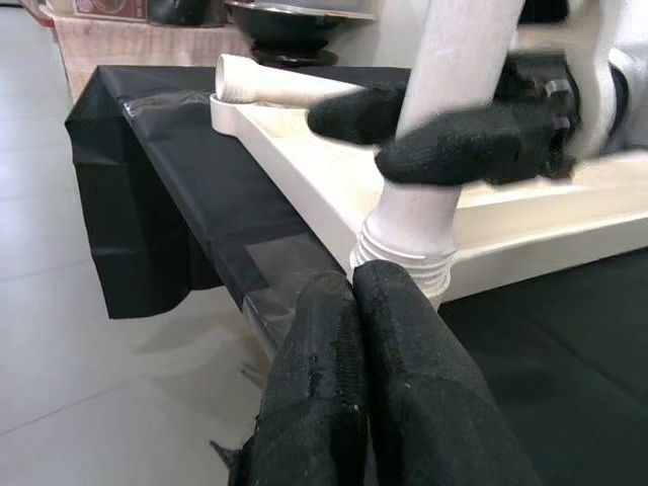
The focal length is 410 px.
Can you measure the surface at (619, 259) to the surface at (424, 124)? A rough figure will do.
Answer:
~29 cm
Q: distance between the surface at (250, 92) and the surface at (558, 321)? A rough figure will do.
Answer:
~37 cm
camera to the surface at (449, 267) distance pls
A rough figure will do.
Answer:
~22 cm
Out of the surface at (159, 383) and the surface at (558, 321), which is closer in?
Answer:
the surface at (558, 321)
